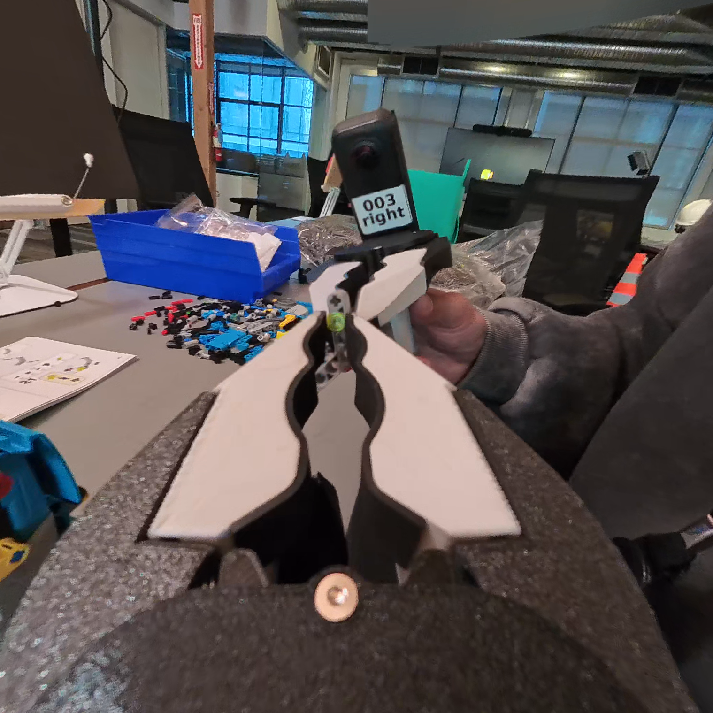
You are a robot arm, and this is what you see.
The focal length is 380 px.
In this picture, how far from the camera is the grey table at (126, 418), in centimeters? It's roughly 31.2 centimeters from the lens.
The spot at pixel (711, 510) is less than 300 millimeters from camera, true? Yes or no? yes
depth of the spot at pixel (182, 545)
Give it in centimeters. Somewhere near 6.1 centimeters.
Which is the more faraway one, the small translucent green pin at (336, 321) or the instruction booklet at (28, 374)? The instruction booklet is the farther one.
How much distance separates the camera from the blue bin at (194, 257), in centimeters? It's about 57.6 centimeters away.
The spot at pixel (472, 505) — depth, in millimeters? I'd estimate 69 millimeters.
